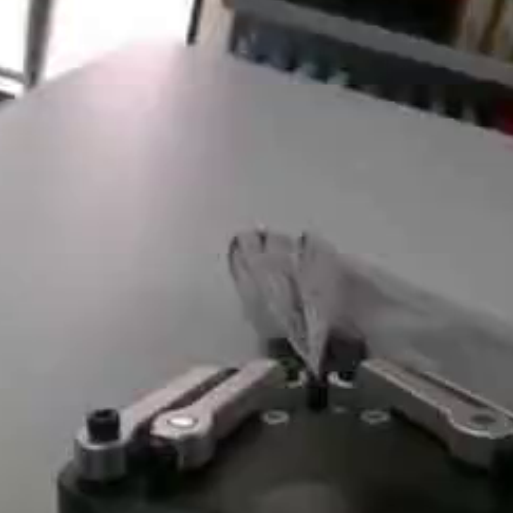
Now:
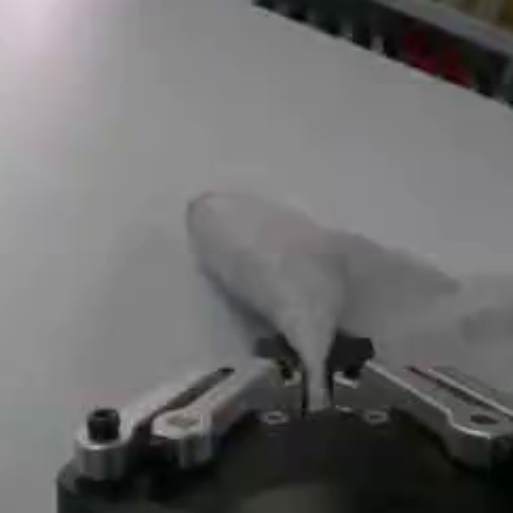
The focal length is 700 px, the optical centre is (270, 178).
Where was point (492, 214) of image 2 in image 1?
out of view
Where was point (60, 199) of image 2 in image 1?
[191, 277]
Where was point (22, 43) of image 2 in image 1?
[144, 143]
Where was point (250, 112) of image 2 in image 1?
[353, 189]
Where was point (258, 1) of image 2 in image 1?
[346, 84]
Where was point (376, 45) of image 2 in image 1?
[467, 116]
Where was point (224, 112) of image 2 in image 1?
[329, 190]
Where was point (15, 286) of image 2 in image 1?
[162, 354]
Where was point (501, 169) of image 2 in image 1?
out of view
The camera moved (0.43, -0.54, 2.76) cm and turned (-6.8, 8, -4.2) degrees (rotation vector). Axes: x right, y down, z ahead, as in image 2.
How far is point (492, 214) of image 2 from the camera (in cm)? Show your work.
Match in image 1: out of view, so can't triangulate
Estimated depth ≈ 42.6 cm
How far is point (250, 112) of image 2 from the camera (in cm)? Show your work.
Match in image 1: (353, 189)
Lens distortion: small
Without the rotation = (353, 189) rotated by (6.8, -8, 4.2) degrees = (257, 108)
Disparity in x = 257 - 250 = 7 px, too small to triangulate
Estimated depth ≈ 42.1 cm
